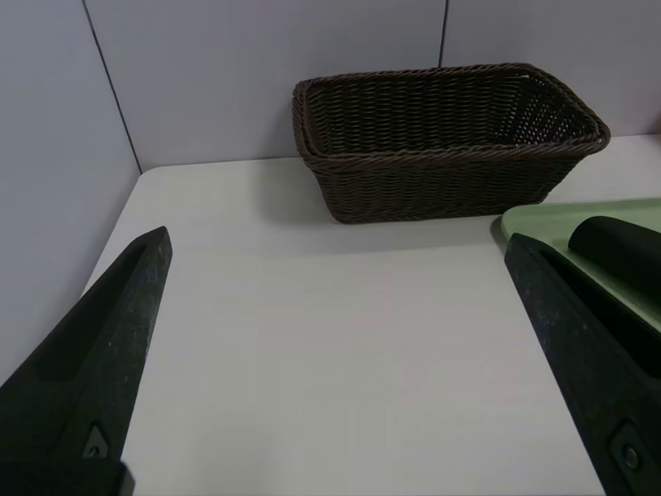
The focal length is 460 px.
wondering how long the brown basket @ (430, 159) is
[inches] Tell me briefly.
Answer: around 11.4 in
